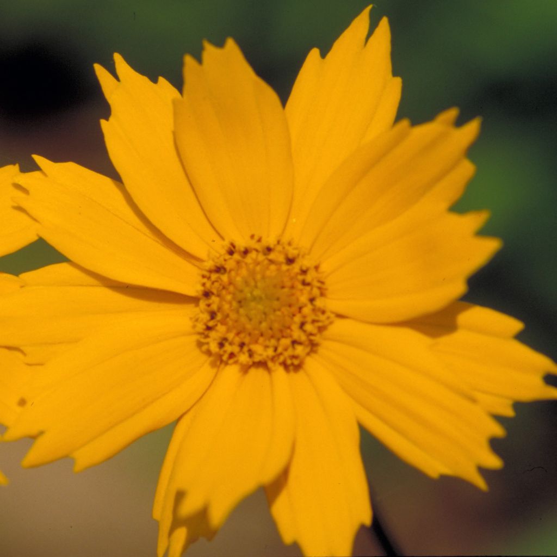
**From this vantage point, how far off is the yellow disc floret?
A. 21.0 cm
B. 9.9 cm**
B. 9.9 cm

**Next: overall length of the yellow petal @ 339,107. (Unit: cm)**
2.2 cm

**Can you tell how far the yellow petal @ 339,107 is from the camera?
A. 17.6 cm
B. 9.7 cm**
B. 9.7 cm

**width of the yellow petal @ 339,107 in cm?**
1.0 cm

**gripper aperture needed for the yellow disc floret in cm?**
1.2 cm

